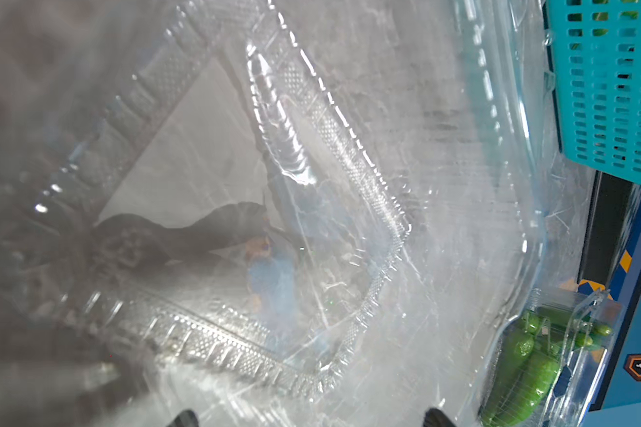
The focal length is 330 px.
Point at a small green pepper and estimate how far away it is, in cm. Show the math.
Pixel: (543, 367)
Opposite edges: (507, 426), (550, 355)
Size in the image = √((550 − 507)² + (426 − 355)²) = 83 px
Real size ≈ 8.4 cm
Distance = focal length × real size ÷ size in the image = 330 × 8.4 ÷ 83 = 33.4 cm
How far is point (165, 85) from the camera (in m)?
0.085
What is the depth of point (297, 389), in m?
0.148
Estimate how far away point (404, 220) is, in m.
0.169
